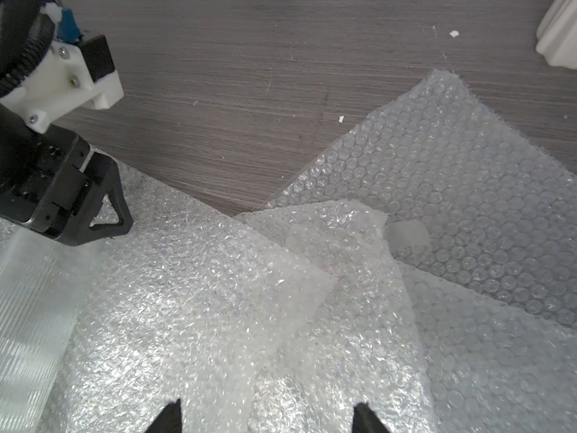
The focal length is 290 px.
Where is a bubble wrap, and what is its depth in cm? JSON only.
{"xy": [533, 241], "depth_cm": 20.9}
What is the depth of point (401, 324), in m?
0.21
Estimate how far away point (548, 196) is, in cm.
21.4
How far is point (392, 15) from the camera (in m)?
0.29
